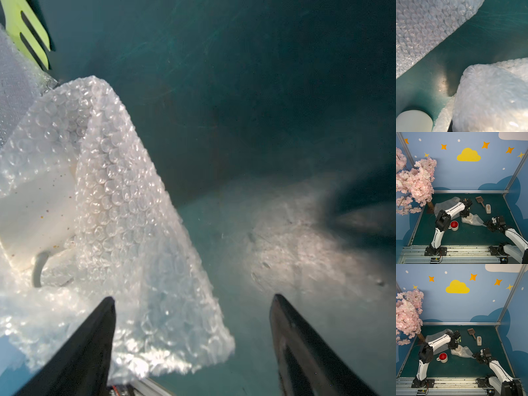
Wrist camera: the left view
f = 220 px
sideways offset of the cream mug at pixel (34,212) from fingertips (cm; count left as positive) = 11.6
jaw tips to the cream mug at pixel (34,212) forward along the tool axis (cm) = 8.1
